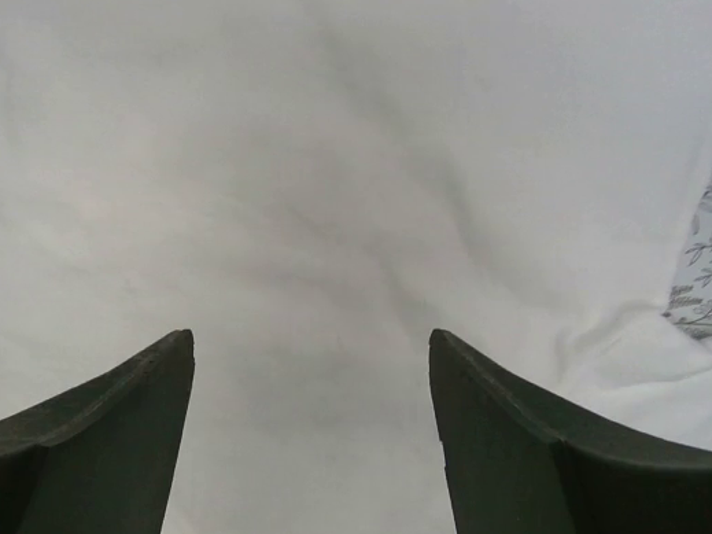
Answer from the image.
What distance lies between the fabric at (312,154) and the tips of the gripper?
(1) 15.1cm
(2) 10.2cm
Answer:
2
